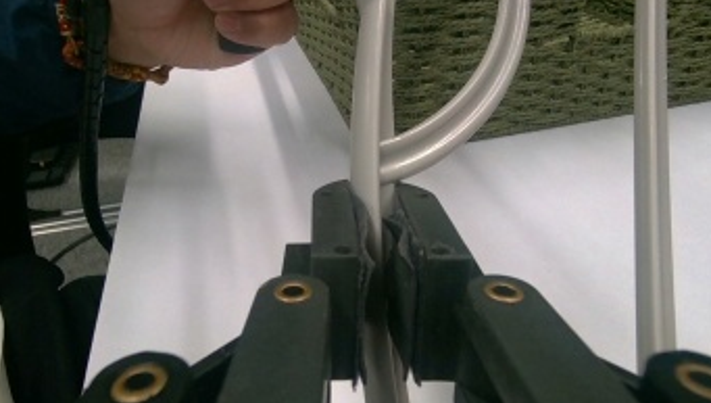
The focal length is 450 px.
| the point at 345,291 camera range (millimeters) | 72 |
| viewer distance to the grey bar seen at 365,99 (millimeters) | 87 |
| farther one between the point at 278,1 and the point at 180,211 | point at 180,211 |
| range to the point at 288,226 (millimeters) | 272 |
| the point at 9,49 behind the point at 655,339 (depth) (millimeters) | 139 |
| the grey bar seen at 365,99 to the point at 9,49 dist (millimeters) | 258 |
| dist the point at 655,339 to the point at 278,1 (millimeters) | 180 |
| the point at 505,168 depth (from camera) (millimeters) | 316 |
